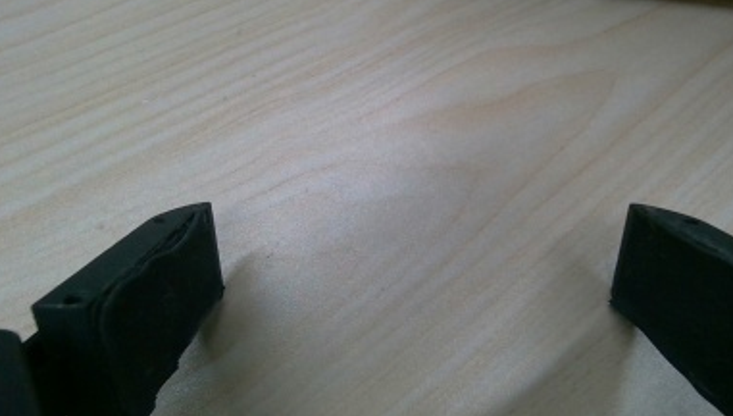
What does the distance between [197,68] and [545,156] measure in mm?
107

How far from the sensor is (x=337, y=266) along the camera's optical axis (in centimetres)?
10.1

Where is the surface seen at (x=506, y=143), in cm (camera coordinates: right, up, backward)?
(3.9, 1.8, -11.4)

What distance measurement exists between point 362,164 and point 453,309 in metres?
0.04

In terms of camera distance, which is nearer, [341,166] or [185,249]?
[185,249]

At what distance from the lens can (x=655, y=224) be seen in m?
0.07

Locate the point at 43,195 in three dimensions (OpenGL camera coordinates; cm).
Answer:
(-8.5, 0.3, -11.2)

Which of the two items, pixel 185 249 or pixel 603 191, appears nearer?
pixel 185 249

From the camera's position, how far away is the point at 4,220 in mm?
110

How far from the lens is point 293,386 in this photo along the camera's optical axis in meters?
0.09

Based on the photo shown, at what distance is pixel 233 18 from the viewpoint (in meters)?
0.14

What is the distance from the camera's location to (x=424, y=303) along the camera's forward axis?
0.316 ft

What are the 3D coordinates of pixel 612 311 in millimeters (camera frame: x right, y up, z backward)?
(56, -24, -94)

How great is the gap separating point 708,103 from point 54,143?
188 millimetres

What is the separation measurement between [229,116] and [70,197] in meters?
0.05

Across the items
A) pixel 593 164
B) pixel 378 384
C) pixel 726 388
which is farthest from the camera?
pixel 593 164

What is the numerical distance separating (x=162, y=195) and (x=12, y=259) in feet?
0.12

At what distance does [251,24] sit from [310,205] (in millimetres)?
71

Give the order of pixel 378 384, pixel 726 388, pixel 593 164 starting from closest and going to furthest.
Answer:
pixel 726 388 → pixel 378 384 → pixel 593 164

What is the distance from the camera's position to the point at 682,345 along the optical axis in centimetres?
7.0

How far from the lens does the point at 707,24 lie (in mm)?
130

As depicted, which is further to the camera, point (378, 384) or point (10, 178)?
point (10, 178)

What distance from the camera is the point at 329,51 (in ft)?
0.43
